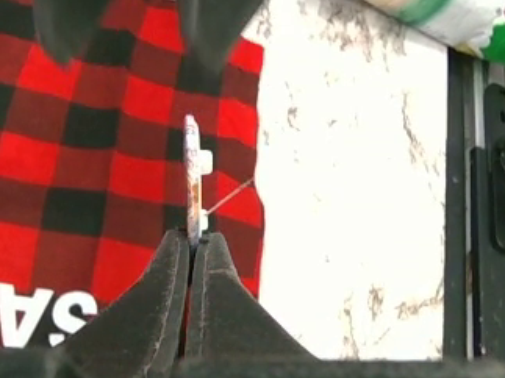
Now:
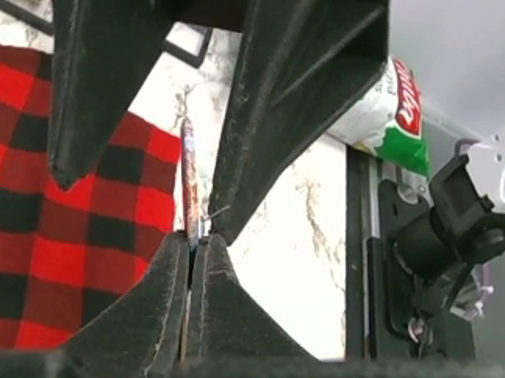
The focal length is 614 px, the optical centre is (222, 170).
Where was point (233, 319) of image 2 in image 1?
on the gripper
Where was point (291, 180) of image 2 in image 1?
[386, 87]
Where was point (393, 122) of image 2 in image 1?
[502, 18]
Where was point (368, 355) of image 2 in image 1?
[468, 274]
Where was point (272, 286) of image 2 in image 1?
[364, 200]
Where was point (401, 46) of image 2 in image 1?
out of view
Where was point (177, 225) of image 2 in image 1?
[261, 138]
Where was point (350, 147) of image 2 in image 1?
[452, 49]
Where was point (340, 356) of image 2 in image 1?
[438, 274]
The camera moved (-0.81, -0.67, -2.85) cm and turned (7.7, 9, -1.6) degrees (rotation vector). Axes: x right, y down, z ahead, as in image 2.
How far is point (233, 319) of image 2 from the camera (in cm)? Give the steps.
In image 1: it moves with the camera, so can't triangulate
Estimated depth: about 9.0 cm
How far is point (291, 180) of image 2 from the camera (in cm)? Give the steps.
In image 1: (386, 87)
Lens distortion: small
Without the rotation = (386, 87) rotated by (-7.7, -9, 1.6) degrees = (286, 174)
Shift in y = 174 - 180 = -6 px, too small to triangulate
Estimated depth: about 64.0 cm
